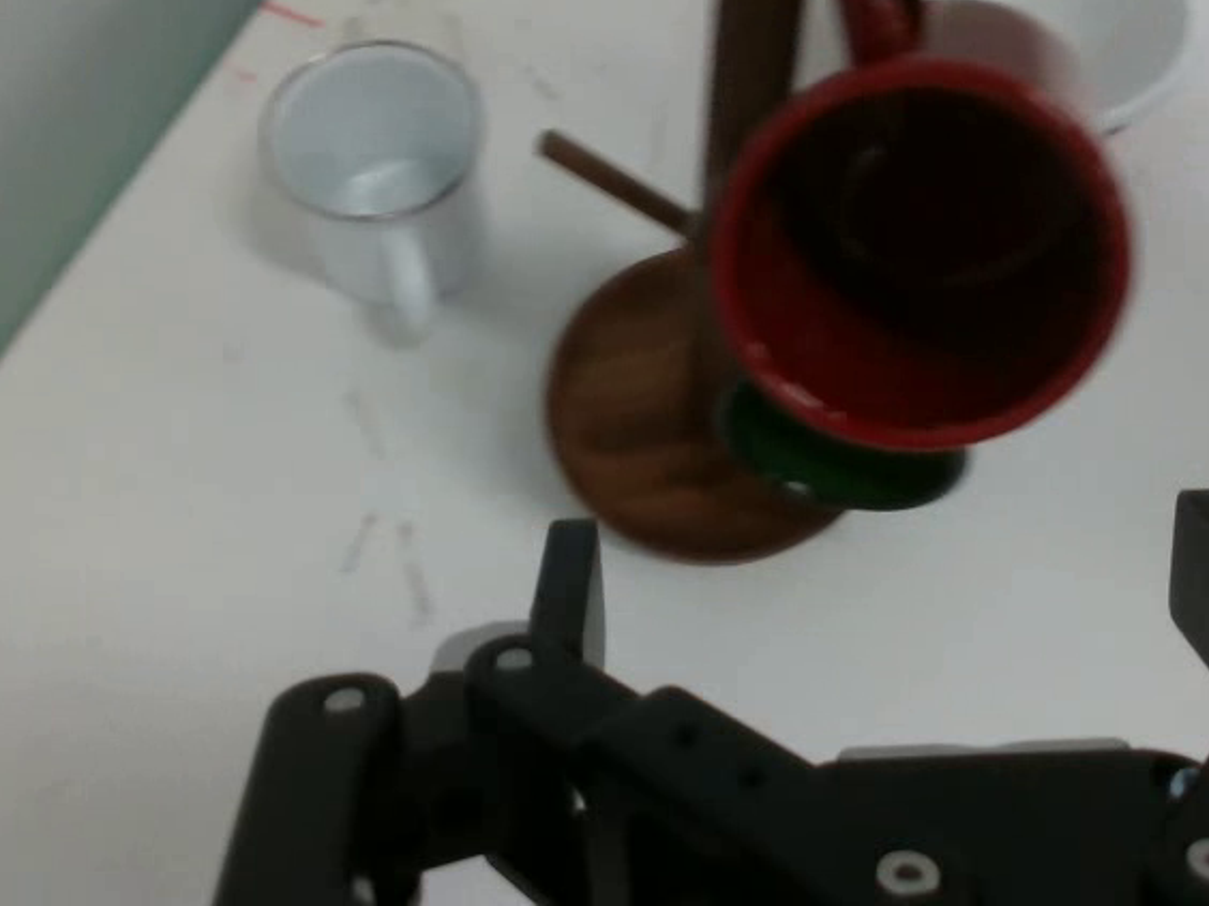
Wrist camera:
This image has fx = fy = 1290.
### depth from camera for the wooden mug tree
Approximately 54.7 cm.

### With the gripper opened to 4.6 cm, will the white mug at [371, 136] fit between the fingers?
No

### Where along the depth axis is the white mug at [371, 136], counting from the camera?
Depth: 57.0 cm.

